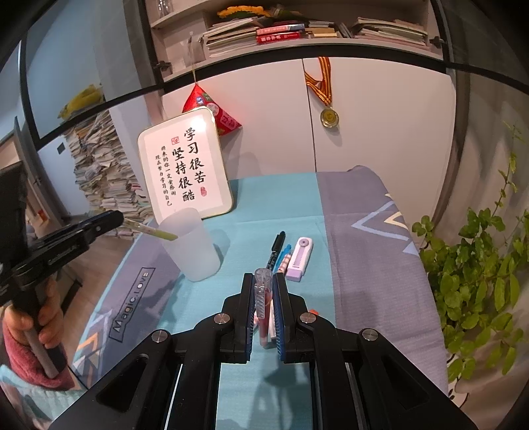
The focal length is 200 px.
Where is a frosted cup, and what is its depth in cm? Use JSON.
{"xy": [193, 253], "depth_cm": 27.6}
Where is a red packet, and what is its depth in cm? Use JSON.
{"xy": [199, 97], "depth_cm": 51.9}
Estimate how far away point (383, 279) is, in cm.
24.7
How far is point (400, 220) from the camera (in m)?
0.321
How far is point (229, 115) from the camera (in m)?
0.592
